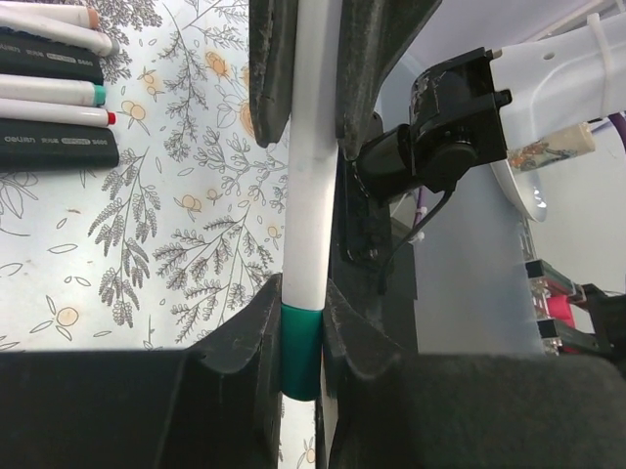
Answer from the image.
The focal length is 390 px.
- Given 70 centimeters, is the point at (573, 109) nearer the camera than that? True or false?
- True.
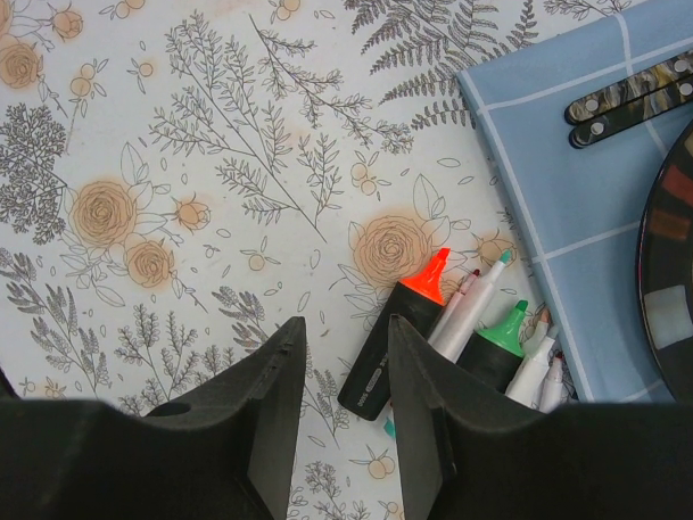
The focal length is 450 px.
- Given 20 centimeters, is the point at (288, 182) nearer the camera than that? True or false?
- False.
